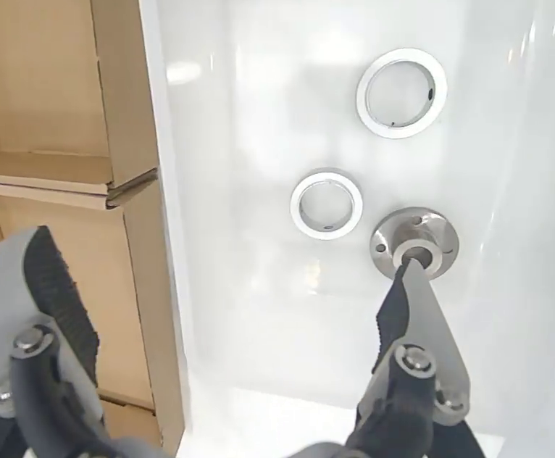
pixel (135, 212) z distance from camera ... 23.9 cm
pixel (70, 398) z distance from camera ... 6.6 cm
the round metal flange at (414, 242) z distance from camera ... 23.6 cm
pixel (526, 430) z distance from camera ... 31.0 cm
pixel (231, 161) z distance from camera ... 26.1 cm
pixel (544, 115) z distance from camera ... 21.9 cm
